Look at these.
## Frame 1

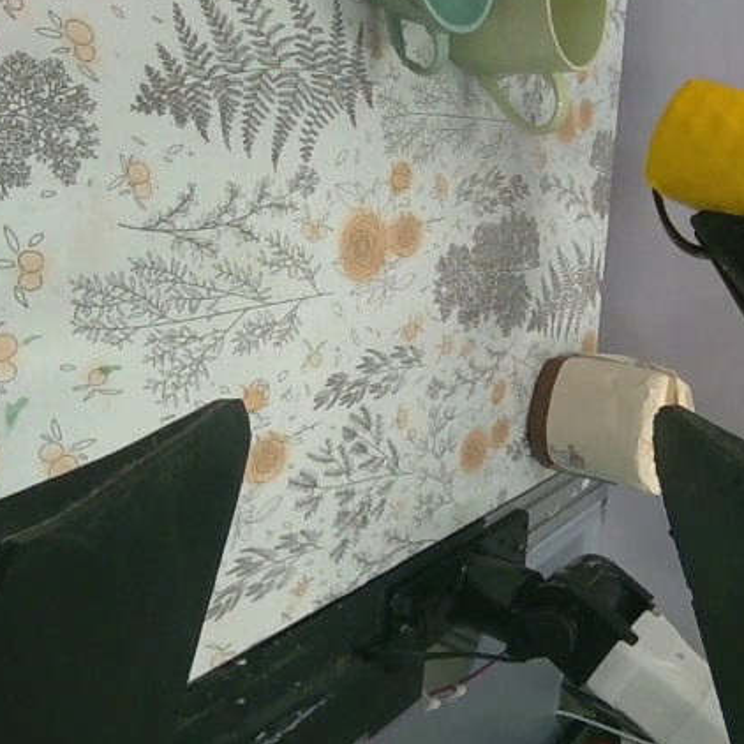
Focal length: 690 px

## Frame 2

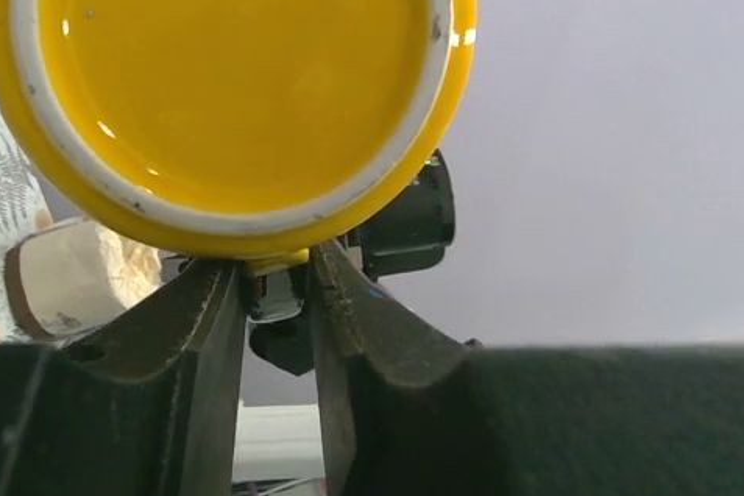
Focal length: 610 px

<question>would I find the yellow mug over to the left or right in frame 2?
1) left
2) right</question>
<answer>1</answer>
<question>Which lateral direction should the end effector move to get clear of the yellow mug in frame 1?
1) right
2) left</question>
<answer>2</answer>
